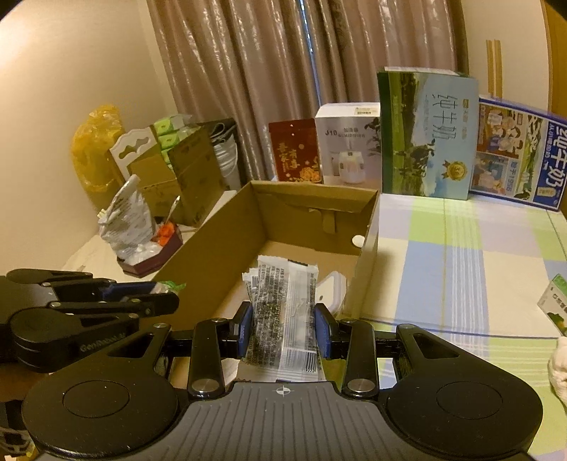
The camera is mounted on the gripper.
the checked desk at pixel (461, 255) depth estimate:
383 millimeters.
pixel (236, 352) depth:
95 millimeters.
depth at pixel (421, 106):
399 millimeters.
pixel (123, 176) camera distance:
1145 millimeters.
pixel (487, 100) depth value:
355 millimeters.
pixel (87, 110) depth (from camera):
1097 millimeters.
